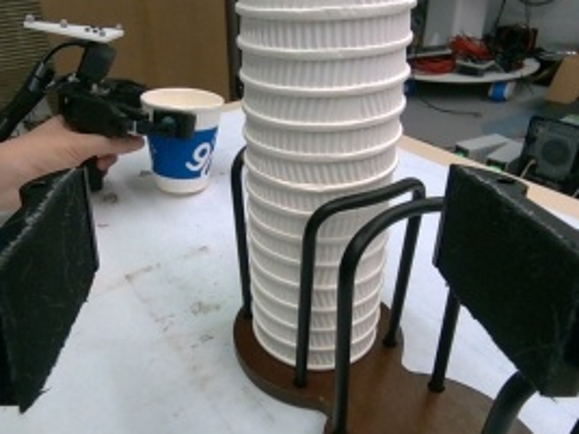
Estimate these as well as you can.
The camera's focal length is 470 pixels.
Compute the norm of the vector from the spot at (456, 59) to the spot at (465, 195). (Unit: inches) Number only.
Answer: 115.7
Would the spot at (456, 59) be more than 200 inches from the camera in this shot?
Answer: no
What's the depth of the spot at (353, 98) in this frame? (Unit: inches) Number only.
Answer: 7.8
